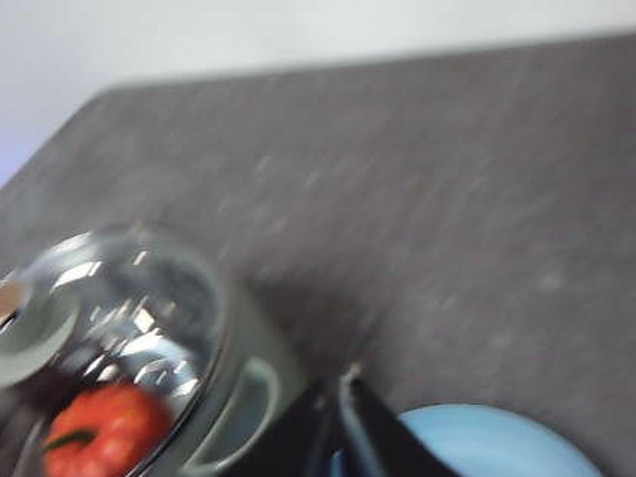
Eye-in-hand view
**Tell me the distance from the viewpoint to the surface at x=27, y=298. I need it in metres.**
0.380 metres.

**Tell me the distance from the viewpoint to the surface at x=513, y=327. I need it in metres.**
0.479 metres.

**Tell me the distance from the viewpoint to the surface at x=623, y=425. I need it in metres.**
0.399 metres.

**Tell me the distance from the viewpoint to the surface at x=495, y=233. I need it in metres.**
0.549 metres.

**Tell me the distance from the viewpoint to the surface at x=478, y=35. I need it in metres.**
0.762 metres.

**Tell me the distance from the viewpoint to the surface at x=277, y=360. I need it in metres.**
0.426 metres.

